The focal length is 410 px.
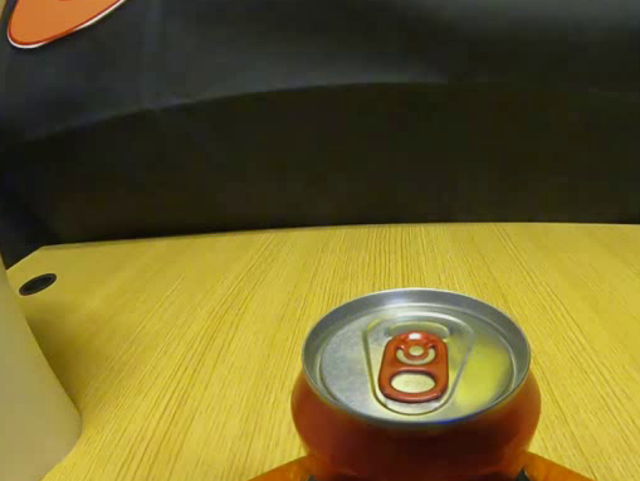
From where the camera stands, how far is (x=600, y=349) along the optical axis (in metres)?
0.211

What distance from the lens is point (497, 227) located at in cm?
44.3

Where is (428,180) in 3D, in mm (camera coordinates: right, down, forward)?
(119, -79, 441)

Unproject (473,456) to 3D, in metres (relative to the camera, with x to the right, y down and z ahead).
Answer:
(0.031, 0.054, 0.071)

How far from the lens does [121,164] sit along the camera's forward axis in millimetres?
464

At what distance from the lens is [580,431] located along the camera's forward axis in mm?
153

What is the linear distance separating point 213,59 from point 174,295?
0.288m

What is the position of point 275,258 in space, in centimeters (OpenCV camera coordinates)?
(-4.7, 2.1, 42.2)

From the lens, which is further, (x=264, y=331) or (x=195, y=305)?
(x=195, y=305)

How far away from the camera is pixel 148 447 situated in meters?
0.195

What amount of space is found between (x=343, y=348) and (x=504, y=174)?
403mm

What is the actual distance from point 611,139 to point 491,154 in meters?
0.162

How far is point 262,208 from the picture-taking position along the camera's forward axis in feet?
1.600

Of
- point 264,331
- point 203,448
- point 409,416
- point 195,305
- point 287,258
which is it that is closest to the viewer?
point 409,416

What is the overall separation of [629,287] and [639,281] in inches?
1.03

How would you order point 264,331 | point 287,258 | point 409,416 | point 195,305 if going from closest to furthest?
point 409,416 < point 264,331 < point 195,305 < point 287,258

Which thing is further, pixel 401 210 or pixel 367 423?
pixel 401 210

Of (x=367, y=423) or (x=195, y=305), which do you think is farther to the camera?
(x=195, y=305)

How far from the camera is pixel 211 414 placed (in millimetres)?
217

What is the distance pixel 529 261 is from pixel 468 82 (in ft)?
0.726

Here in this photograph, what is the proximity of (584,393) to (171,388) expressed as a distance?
26.4 cm

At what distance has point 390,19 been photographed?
1.190ft

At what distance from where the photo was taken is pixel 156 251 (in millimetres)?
484
